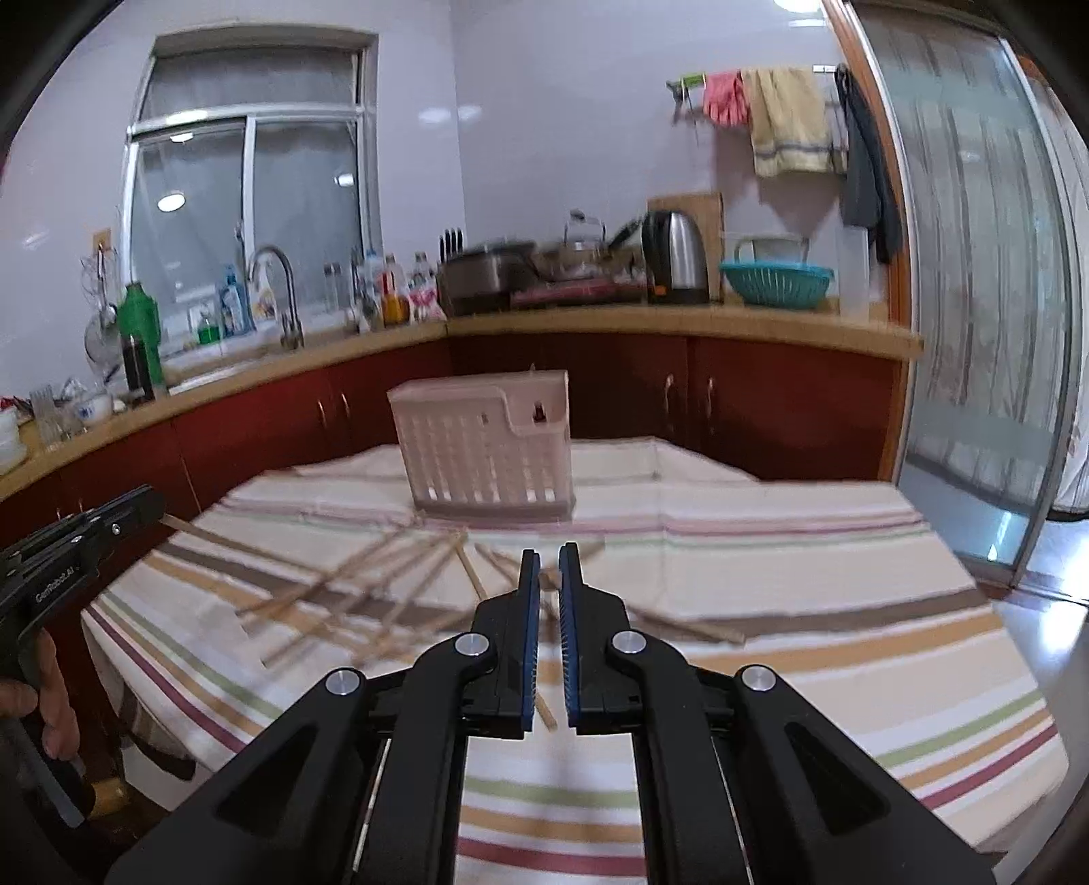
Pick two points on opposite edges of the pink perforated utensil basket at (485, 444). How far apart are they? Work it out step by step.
True size ≈ 15.4 cm
Edges: (477, 376), (484, 517)
Size in the image = sqrt((484 - 477)^2 + (517 - 376)^2) = 141 px
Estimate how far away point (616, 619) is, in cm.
8.5
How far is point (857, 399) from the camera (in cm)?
52.4
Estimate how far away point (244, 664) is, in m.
0.249
